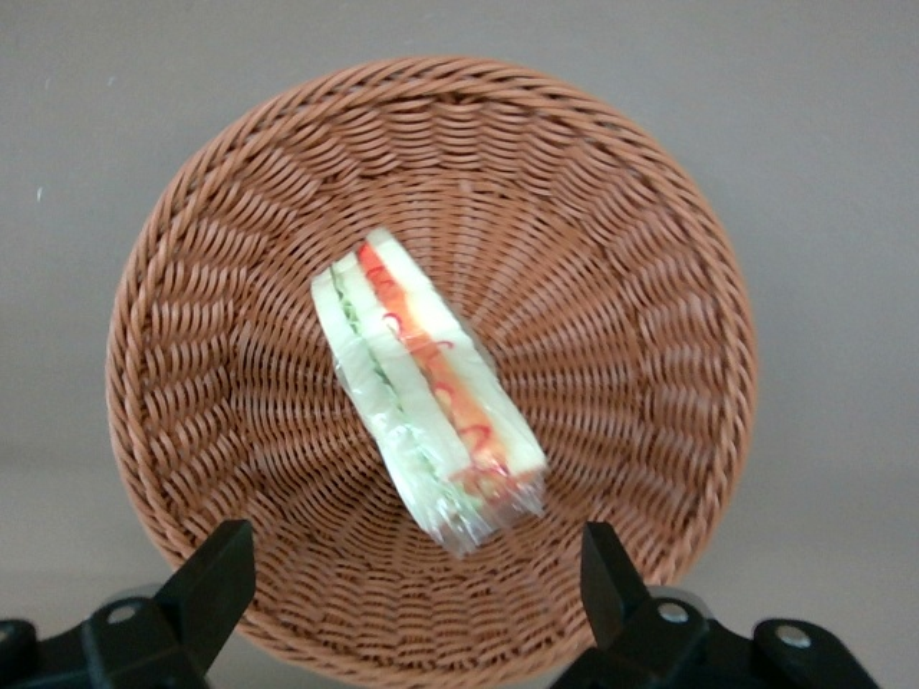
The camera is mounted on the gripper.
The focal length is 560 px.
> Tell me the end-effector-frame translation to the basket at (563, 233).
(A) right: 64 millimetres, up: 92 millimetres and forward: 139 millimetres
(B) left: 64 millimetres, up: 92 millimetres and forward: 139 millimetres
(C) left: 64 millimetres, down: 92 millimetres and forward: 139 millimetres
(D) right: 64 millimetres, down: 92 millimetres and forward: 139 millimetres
A
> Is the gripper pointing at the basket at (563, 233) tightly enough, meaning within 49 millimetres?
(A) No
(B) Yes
A
